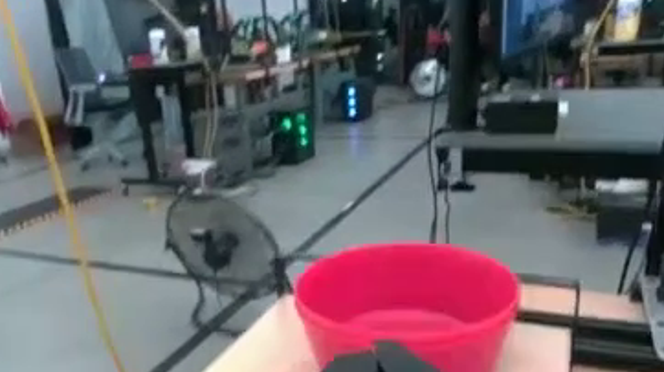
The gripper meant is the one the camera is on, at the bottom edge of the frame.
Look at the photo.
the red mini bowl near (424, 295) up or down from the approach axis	down
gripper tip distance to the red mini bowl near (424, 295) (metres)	0.257
